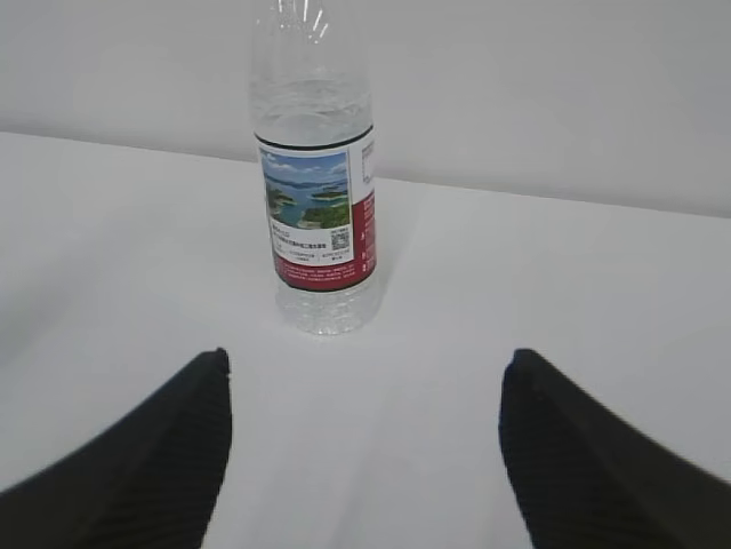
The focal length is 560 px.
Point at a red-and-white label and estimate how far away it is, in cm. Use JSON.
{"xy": [321, 197], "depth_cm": 28.8}
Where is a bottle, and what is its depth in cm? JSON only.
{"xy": [308, 79], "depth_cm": 27.4}
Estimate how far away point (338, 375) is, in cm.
31.3
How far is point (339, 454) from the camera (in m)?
0.270
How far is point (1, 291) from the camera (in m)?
0.391
